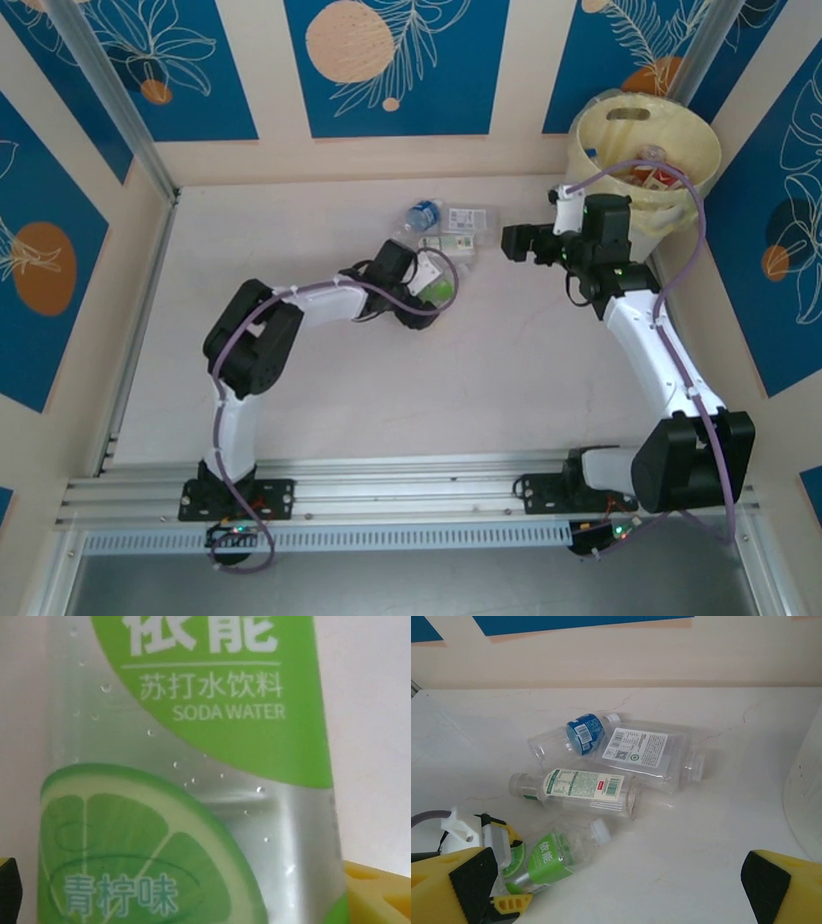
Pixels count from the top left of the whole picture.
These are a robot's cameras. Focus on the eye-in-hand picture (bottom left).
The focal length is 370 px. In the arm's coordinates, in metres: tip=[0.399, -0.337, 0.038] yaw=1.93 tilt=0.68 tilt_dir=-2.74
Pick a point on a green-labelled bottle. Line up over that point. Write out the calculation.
Green-labelled bottle: at (190, 748)
Where the gripper would land: (159, 876)
Offset right in the image ≈ 0.007 m
Offset up in the image ≈ 0.025 m
Image right, in the arm's axes = (cos(yaw), sin(yaw)) = (cos(1.93), sin(1.93)) = (-0.352, 0.936)
Image up, in the arm's axes = (-sin(yaw), cos(yaw)) = (-0.936, -0.352)
Move = offset right × image right + offset up × image up = 0.007 × (-0.352, 0.936) + 0.025 × (-0.936, -0.352) = (-0.026, -0.002) m
Target = tip + move = (0.399, -0.337) + (-0.026, -0.002) = (0.373, -0.339) m
Distance to move = √((-0.026)² + (-0.002)²) = 0.026 m
Lined up before moving (within 0.02 m)? 0.026 ≥ 0.02, so no
